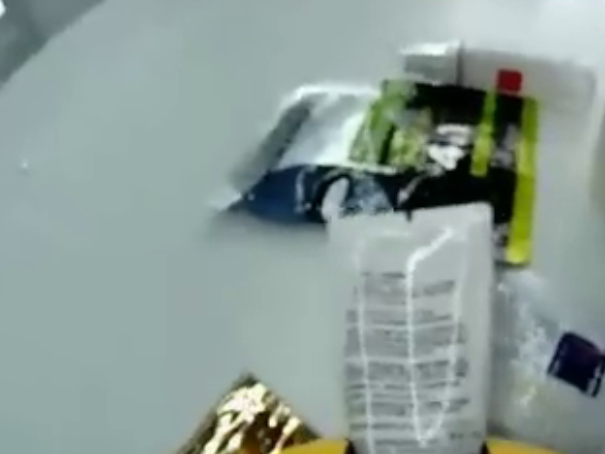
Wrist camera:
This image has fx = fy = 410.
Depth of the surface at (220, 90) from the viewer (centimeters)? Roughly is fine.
approx. 30 centimeters
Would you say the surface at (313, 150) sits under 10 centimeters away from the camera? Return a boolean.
false
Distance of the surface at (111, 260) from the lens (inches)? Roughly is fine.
approx. 9 inches
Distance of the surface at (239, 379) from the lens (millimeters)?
approx. 158 millimeters
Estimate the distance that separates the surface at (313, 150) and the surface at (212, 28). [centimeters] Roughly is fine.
approx. 28 centimeters
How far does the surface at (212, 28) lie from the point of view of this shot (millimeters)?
approx. 406 millimeters
